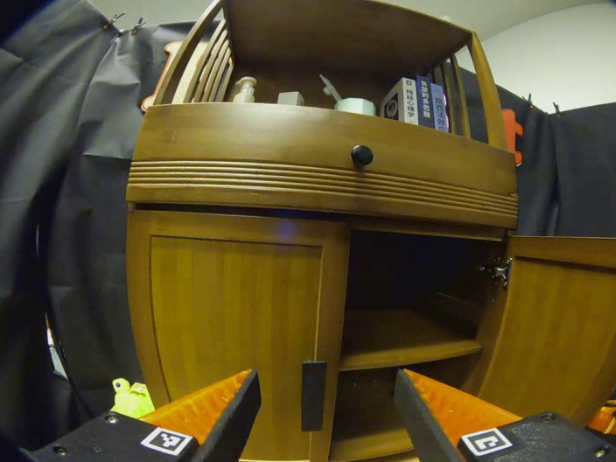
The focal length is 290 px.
The surface at [107, 238] has a depth from the camera of 23.9 inches.
The distance from the camera to the round black knob @ [363, 156] is 12.5 inches.
Of the brown wooden double-door shoe cabinet @ [321, 181] and the wooden shelf @ [406, 339], the lower depth value goes to the brown wooden double-door shoe cabinet.
